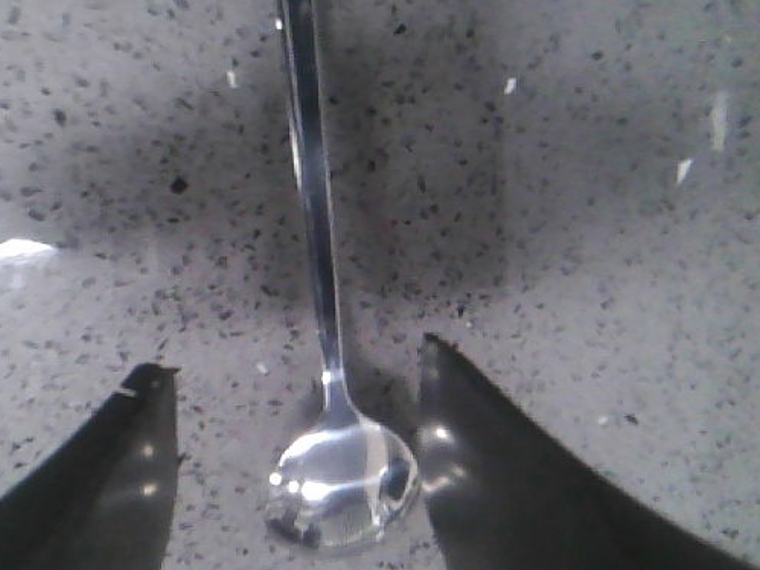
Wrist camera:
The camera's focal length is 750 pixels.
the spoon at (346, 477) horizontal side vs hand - right
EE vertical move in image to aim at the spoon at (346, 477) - down
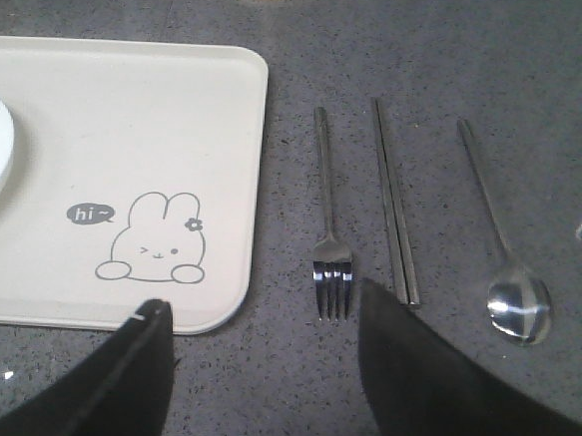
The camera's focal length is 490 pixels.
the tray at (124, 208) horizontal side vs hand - left
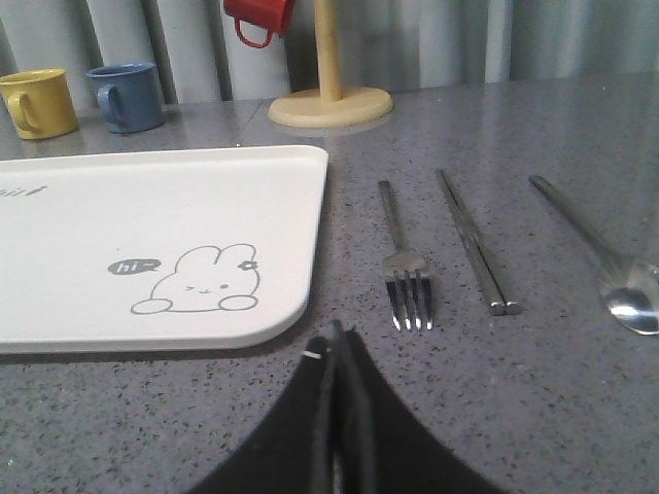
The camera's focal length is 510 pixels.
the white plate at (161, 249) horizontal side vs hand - left
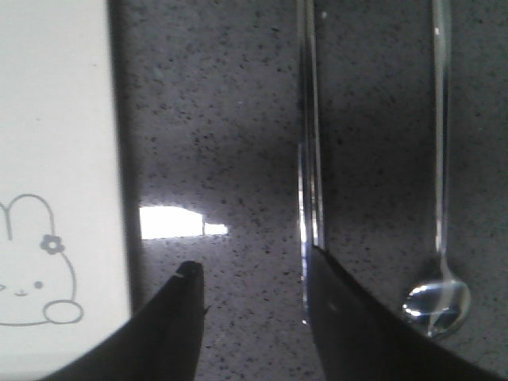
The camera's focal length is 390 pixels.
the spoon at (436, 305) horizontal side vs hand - right
